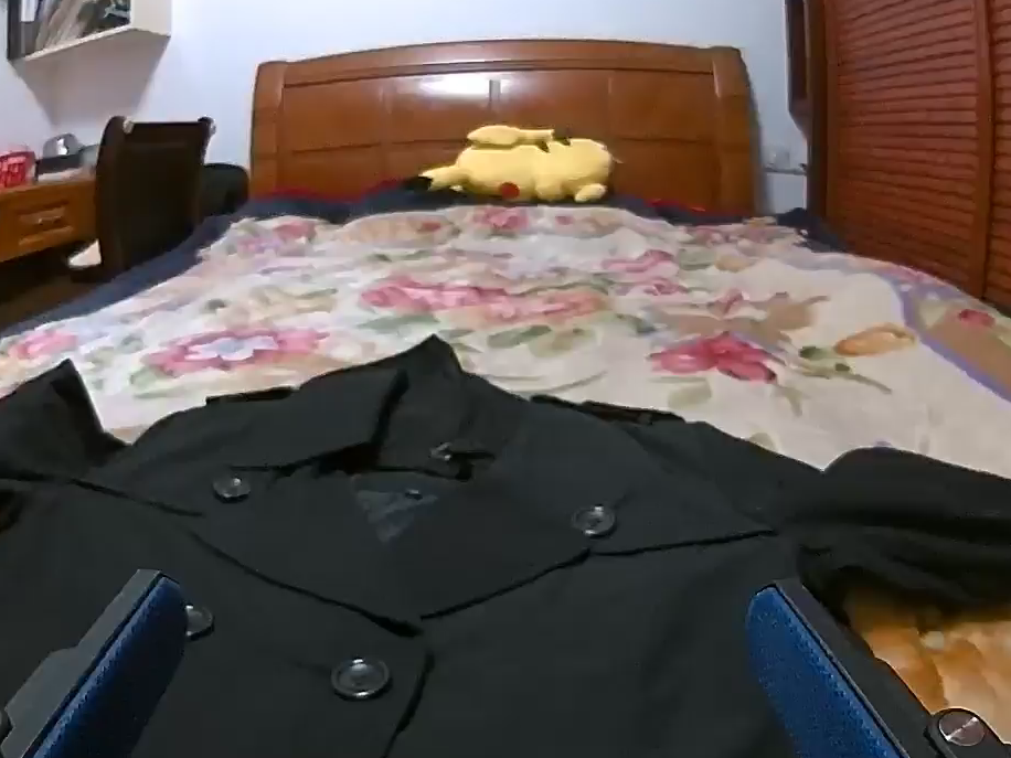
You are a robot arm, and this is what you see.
Please tell me the depth of the wooden headboard at 333,121 as seen from the camera. Give it in m. Answer in JSON.
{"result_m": 1.9}
Give the depth of the floral blanket at 812,355 relative to the camera. Give it in m. Answer in JSON.
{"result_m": 0.6}
What would the yellow plush toy at 506,161 measure tip to tip (m)? Answer in JSON.
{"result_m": 0.4}
depth from camera for the yellow plush toy at 506,161
Give it in m. Answer in JSON.
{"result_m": 1.6}
I'm wondering how far the yellow plush toy at 506,161 is from the wooden headboard at 333,121. Give it in m. Answer in JSON.
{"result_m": 0.6}
